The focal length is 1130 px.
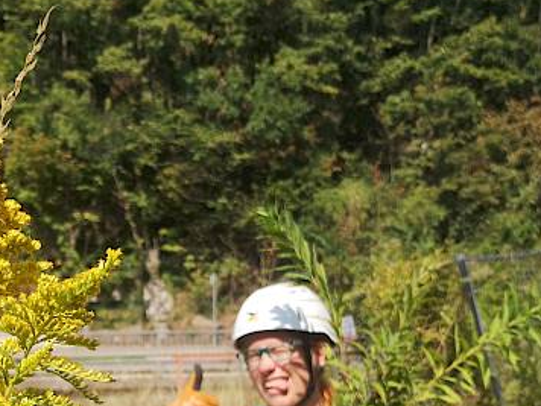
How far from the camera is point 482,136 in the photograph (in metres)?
30.6

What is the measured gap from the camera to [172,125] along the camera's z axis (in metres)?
29.1

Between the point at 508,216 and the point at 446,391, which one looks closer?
the point at 446,391

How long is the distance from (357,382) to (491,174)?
30.0 m

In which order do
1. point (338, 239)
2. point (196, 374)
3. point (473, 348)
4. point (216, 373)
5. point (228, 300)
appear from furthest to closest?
point (228, 300), point (338, 239), point (216, 373), point (196, 374), point (473, 348)

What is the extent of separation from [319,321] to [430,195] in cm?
2770

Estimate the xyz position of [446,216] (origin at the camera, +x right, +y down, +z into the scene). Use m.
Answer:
(4.56, 0.35, 30.24)

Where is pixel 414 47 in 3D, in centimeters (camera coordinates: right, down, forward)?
(410, -445, 3290)

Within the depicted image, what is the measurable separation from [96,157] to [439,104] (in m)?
9.20

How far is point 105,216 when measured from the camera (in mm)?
30055

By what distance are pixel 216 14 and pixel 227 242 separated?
6.04 metres

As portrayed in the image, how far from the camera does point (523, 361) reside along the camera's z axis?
22.8 ft

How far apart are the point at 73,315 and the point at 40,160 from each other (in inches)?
1076

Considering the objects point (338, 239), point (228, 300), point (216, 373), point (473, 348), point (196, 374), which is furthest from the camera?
point (228, 300)

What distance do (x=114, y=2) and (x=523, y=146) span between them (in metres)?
11.5

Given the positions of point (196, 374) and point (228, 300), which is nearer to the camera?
point (196, 374)

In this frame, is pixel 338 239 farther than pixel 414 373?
Yes

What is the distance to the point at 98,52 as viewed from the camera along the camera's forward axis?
2980 centimetres

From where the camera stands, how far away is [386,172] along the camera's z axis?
104 ft

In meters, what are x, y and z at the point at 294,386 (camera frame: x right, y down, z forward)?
(0.05, 0.44, 2.76)

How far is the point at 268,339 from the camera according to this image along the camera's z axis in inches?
111

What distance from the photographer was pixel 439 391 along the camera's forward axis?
1099 millimetres

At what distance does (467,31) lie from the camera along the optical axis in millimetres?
32353
